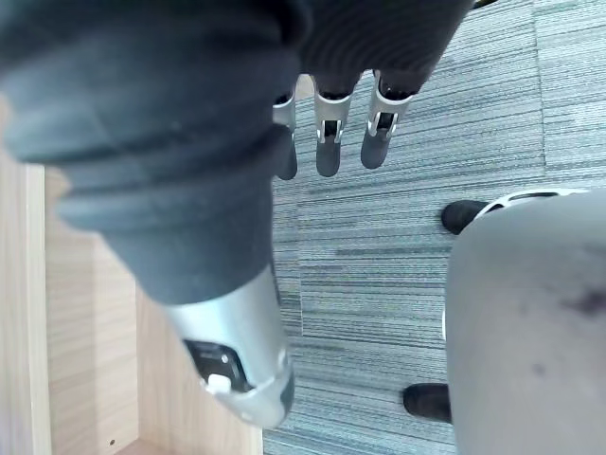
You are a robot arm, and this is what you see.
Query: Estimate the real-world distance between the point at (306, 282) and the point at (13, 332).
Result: 494 millimeters
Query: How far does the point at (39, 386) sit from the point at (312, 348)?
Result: 488 millimeters
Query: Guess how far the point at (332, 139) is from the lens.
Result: 169 millimeters
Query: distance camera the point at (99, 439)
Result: 681 millimeters
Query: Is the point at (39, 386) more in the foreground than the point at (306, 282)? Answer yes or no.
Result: Yes
